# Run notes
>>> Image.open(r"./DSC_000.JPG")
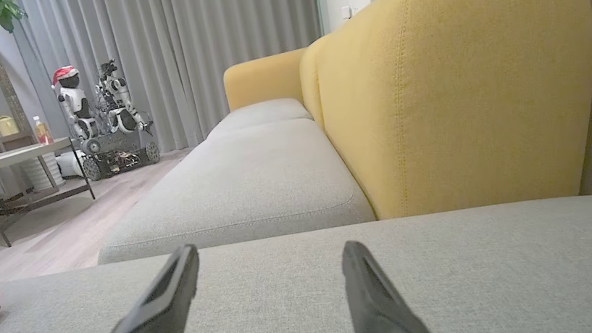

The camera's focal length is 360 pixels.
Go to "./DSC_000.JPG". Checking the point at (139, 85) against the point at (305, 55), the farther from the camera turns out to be the point at (139, 85).
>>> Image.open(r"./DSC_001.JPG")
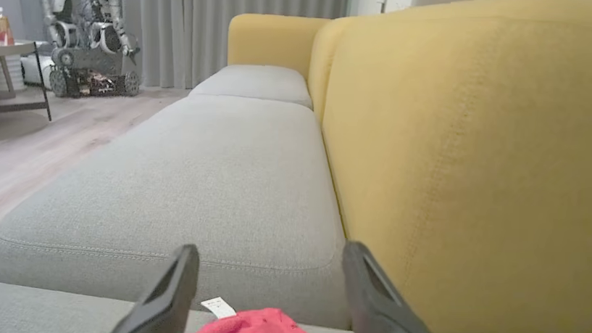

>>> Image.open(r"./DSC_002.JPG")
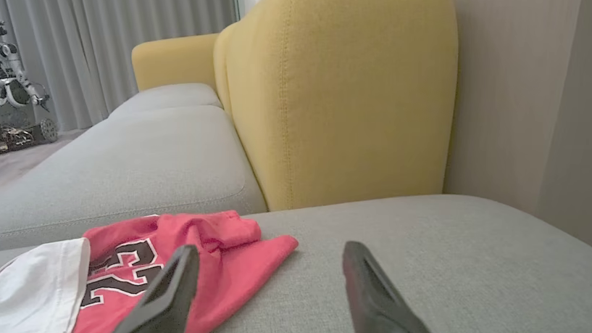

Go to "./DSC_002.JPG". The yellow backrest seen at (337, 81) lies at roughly 55 centimetres from the camera.
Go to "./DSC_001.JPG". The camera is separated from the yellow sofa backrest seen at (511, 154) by 36 centimetres.
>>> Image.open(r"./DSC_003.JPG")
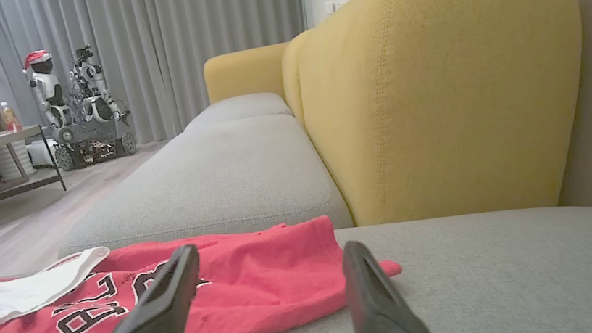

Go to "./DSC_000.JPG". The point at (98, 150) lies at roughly 316 centimetres from the camera.
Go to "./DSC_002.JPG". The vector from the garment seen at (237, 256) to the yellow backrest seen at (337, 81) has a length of 33 centimetres.
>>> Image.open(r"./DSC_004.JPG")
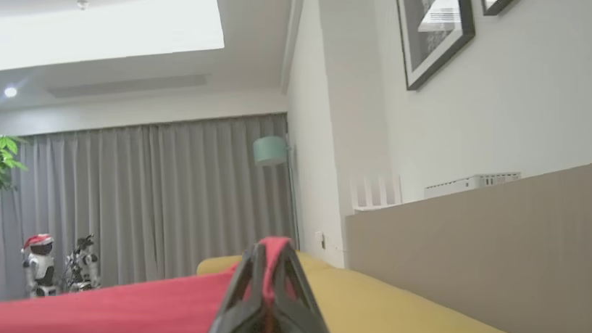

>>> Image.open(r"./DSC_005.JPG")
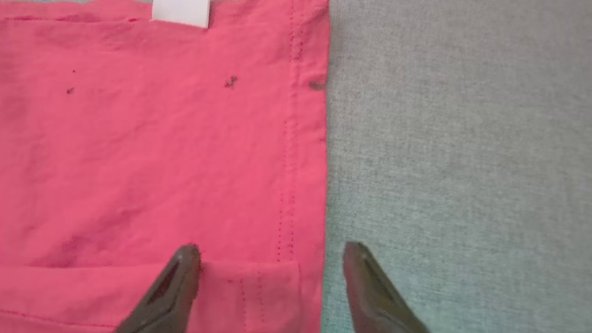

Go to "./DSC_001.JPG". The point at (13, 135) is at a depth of 186 centimetres.
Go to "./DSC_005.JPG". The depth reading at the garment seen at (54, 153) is 14 centimetres.
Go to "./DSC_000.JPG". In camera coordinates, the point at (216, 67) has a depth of 372 centimetres.
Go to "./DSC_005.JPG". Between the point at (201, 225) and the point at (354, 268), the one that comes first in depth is the point at (354, 268).
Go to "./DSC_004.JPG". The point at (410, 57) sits 151 centimetres from the camera.
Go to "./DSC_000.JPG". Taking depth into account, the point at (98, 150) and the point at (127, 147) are 26 centimetres apart.
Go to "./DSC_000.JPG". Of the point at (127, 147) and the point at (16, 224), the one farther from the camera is the point at (127, 147).
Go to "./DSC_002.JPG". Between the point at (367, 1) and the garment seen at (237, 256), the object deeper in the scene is the point at (367, 1).
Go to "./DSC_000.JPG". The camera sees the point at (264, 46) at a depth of 370 centimetres.
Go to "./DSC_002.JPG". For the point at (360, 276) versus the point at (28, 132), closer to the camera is the point at (360, 276).
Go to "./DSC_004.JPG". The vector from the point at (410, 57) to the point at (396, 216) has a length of 72 centimetres.
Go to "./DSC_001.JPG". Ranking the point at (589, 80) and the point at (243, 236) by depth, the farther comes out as the point at (243, 236).
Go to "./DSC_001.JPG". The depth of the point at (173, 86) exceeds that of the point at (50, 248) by 312 centimetres.
